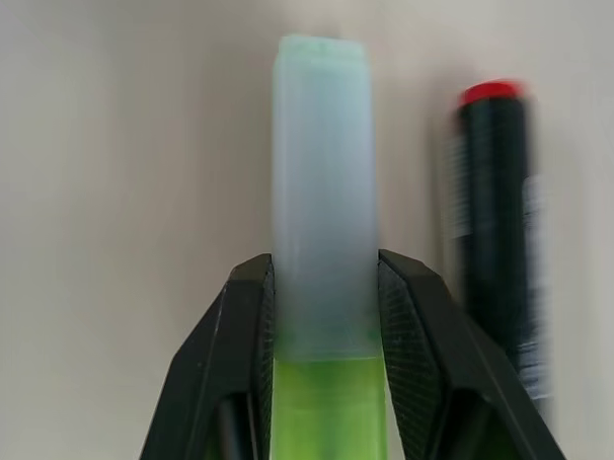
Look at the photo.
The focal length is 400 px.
- If I'm looking through this camera, how far away is the green marker near <323, 170>? Use cm. Number only.
= 9.2
- How far from the camera would you say the spot at <456, 129> is? Use cm. Number only.
= 10.9
- Tell me how far into the scene the spot at <326, 250> sits, measured from the camera. Use cm. Number only.
= 8.9
- What is the depth value of the spot at <362, 127>? Use cm. Number only.
= 9.6
- From this vantage point, how far off is the spot at <546, 333>? Use cm. Number only.
= 11.3
- What's the depth of the spot at <490, 351> in this frame? Use cm. Number only.
= 6.0
- From the camera, how far is the spot at <465, 95>? Use cm. Number only.
= 10.8
- what depth is the spot at <304, 339> at
Use cm. Number only.
= 8.6
